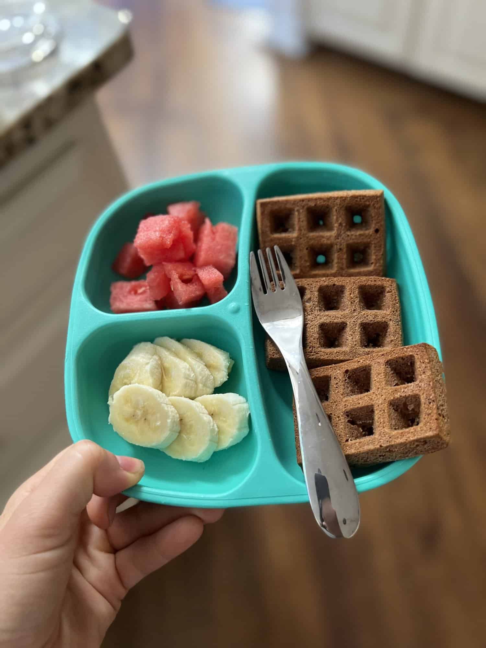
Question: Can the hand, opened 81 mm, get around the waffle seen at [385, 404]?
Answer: yes

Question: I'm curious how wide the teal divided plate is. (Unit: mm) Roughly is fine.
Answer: Looks like 198 mm.

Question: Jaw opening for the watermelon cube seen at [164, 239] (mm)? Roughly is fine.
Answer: I'd say 25 mm.

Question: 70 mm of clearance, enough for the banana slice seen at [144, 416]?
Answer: yes

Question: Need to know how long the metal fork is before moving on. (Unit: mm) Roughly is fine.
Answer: around 140 mm

